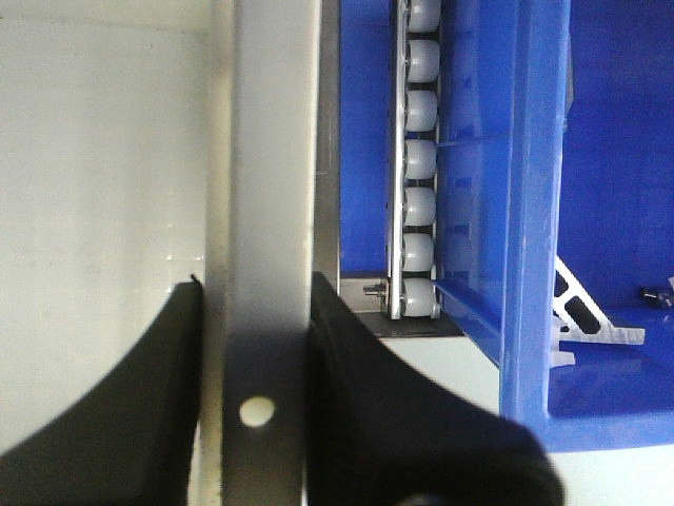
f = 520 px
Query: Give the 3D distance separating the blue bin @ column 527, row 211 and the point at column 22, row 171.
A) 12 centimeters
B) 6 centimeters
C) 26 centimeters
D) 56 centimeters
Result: C
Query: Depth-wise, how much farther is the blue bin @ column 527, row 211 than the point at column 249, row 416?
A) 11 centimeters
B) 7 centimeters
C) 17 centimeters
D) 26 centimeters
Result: A
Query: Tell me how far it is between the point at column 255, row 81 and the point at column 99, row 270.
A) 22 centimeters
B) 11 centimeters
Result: A
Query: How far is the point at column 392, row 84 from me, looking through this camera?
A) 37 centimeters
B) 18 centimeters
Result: A
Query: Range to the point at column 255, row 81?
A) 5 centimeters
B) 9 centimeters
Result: B
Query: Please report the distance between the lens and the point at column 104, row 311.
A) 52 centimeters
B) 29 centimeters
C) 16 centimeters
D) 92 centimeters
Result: B
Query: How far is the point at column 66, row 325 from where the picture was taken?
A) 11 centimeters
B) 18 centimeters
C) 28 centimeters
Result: C
